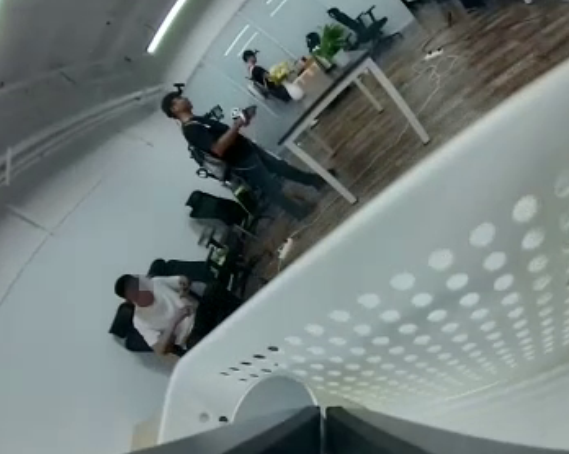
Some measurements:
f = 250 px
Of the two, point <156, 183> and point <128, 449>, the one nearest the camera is point <128, 449>.
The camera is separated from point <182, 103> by 1.99 meters.
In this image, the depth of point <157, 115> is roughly 4.64 meters.
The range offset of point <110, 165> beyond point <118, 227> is 0.49 meters.
